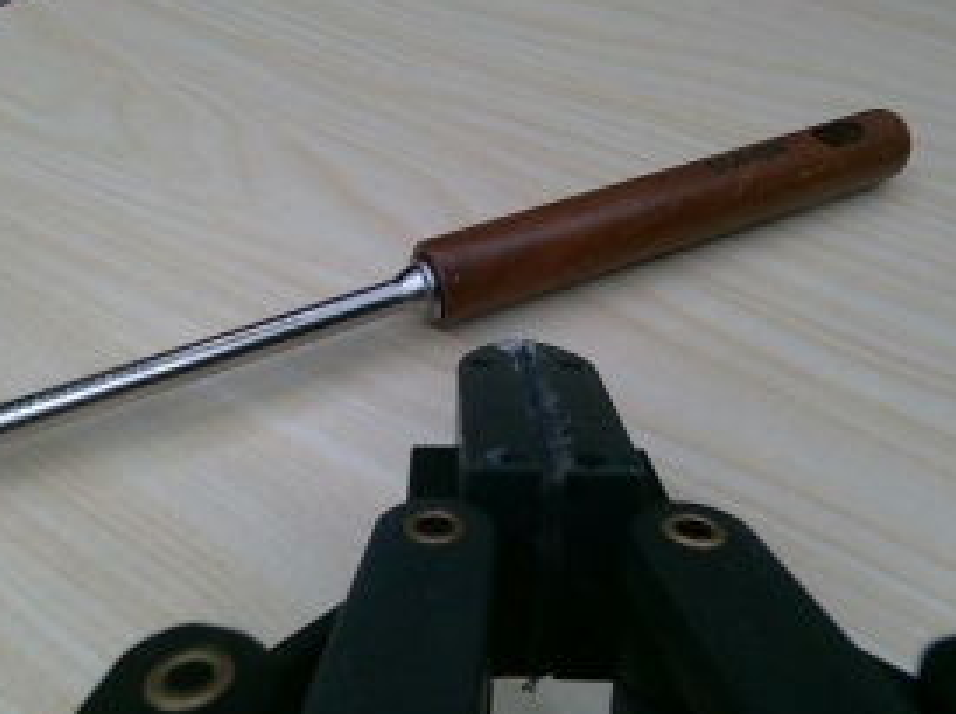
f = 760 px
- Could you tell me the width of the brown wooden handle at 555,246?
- Roughly 1.7 cm.
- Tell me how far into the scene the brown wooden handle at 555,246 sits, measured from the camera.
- Depth: 15.5 cm.
